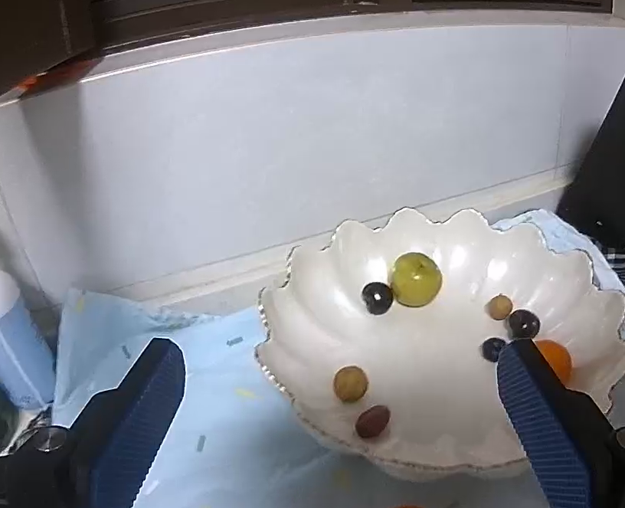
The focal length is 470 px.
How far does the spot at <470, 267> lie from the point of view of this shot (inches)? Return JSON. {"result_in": 16.9}
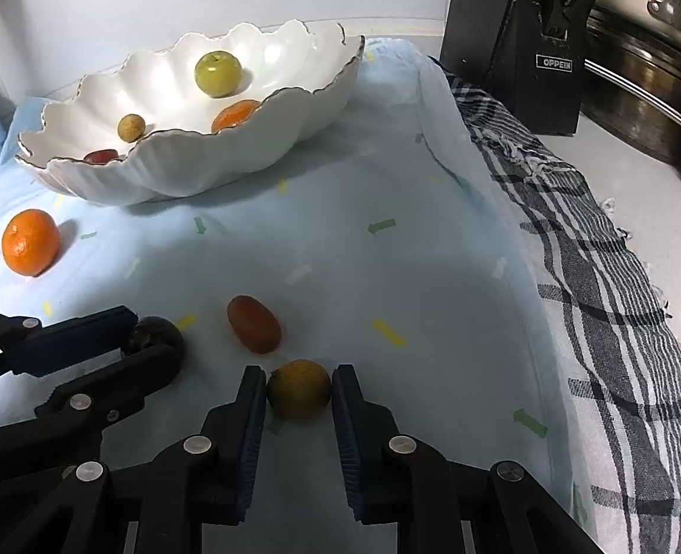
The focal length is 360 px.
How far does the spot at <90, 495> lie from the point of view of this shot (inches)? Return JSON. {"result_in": 2.0}
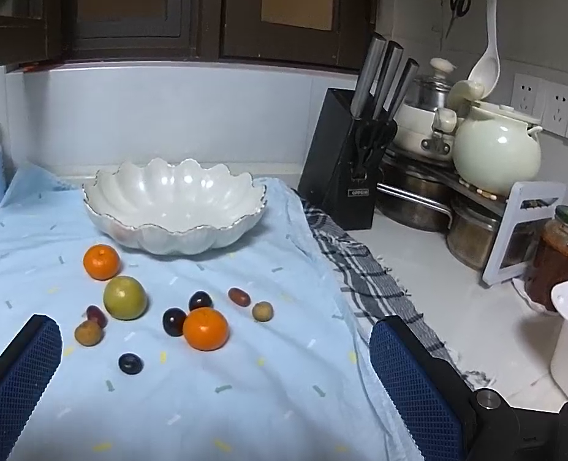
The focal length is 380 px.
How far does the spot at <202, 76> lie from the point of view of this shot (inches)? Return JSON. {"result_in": 25.0}
